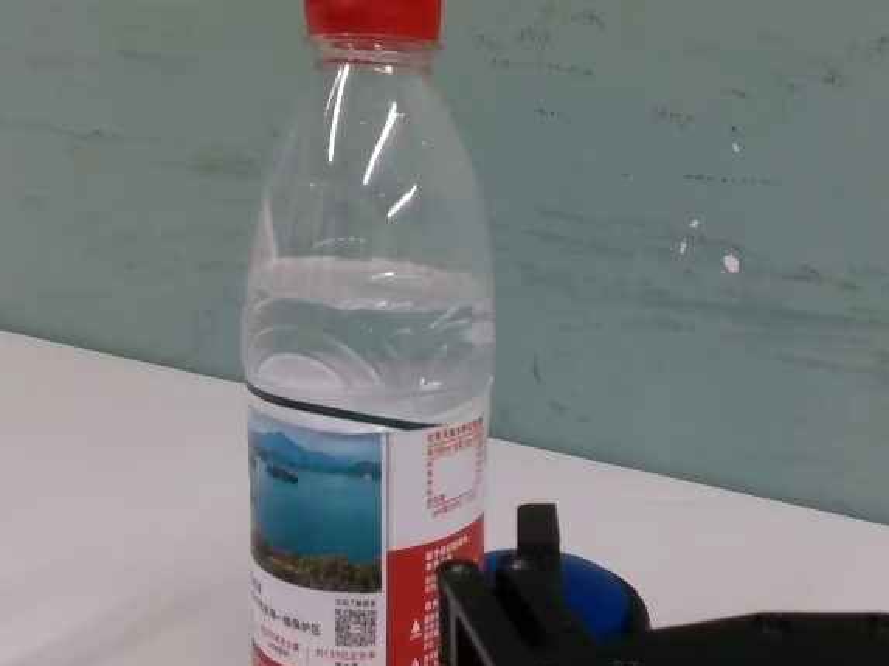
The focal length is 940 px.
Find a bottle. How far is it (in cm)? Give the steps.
Position in the image: (366, 322)
Edges: (245, 372), (491, 372)
Size in the image = 491 - 245 = 246 px
Physical size: about 6.0 cm
Distance from the camera = focal length * physical size / size in the image = 940 * 6.0 / 246 = 22.9 cm
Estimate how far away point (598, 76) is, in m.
0.49
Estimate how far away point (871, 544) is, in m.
0.46
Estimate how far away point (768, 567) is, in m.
0.43
